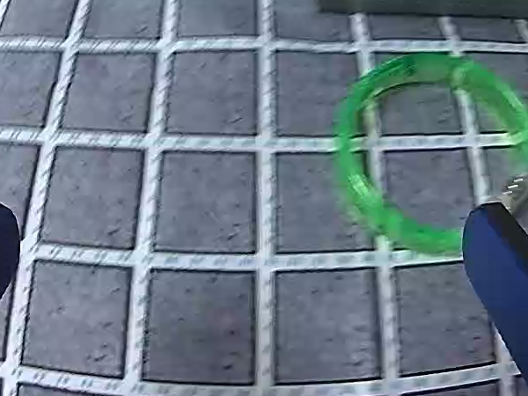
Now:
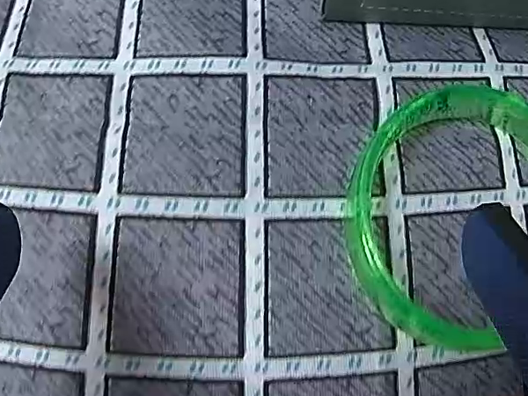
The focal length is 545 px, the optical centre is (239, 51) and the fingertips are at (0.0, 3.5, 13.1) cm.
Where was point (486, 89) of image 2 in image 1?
[447, 59]
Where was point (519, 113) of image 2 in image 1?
[475, 78]
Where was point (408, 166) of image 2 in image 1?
[385, 116]
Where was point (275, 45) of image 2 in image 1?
[283, 29]
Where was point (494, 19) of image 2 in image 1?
[457, 8]
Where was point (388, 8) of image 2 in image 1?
out of view
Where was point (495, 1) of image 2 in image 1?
out of view
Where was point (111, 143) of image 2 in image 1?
[157, 98]
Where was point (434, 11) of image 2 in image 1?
[406, 1]
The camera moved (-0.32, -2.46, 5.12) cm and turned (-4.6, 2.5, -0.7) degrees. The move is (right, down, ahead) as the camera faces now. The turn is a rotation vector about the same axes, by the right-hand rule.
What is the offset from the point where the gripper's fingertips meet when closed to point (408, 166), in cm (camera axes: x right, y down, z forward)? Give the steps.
Same point in image 1: (385, 116)
Lens distortion: small
Corrected for the turn = (385, 116) rotated by (4.6, -2.5, 0.7) degrees = (358, 73)
Disparity in y = 73 - 166 = -93 px
Pixels from centre = 73 - 51 = 22 px
Depth = (focal length * move down - pixels from centre * move ahead) / disparity = (545 * (-2.46) - 22 * 5.12) / (-93) = (-1340.7 - 112.64) / (-93) = -1453.34 / (-93) = 15.6 cm
Right of the camera ≈ 5.1 cm
Down from the camera ≈ 3.5 cm
From the fingertips = (right, down, depth) - fingertips = (5.1, 3.5, 15.6) - (0.0, 3.5, 13.1) = (5.1, 0.0, 2.5) cm
Between the fingers? no
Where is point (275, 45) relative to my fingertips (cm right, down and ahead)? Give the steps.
Same point in image 1: (283, 29)
Lens distortion: small
Corrected for the turn = (283, 29) rotated by (4.6, -2.5, 0.7) degrees = (260, -15)
Disparity in y = -15 - 45 = -60 px
Pixels from centre = -15 - 51 = -66 px
Depth = (focal length * move down - pixels from centre * move ahead) / disparity = (545 * (-2.46) - (-66) * 5.12) / (-60) = (-1340.7 - (-337.92)) / (-60) = -1002.78 / (-60) = 16.7 cm
Right of the camera = (x - centre x) * depth / focal length = (275 - 239) * 16.7 / 545 = 1.1 cm
Down from the camera = (y - centre y) * depth / focal length = (45 - 51) * 16.7 / 545 = -0.2 cm
From the fingertips = (right, down, depth) - fingertips = (1.1, -0.2, 16.7) - (0.0, 3.5, 13.1) = (1.1, -3.7, 3.6) cm
Between the fingers? no
